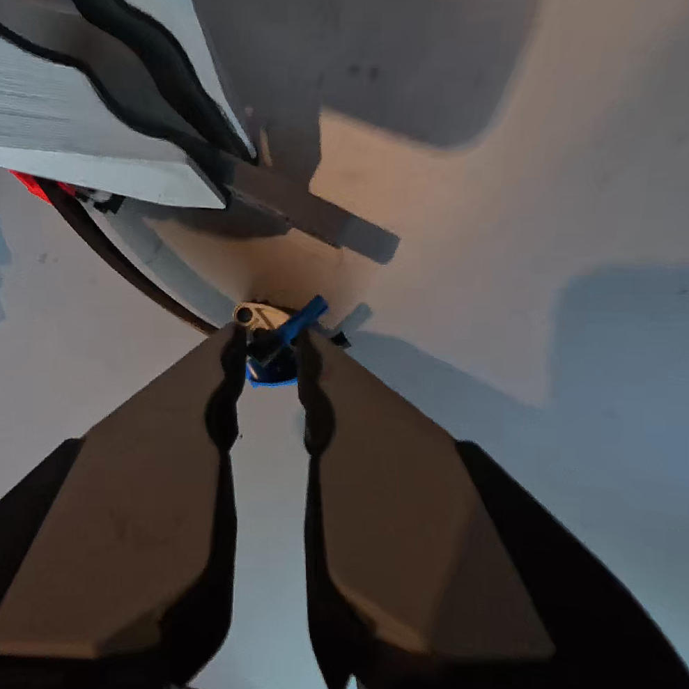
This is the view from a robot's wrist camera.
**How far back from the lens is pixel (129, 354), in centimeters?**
20.0 cm

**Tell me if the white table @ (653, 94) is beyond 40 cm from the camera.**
Nope

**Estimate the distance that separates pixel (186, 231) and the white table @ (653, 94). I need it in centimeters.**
13.6 cm

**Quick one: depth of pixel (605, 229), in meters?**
0.164 m

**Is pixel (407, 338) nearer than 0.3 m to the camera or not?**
Yep

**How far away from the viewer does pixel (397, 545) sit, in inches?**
3.0 in

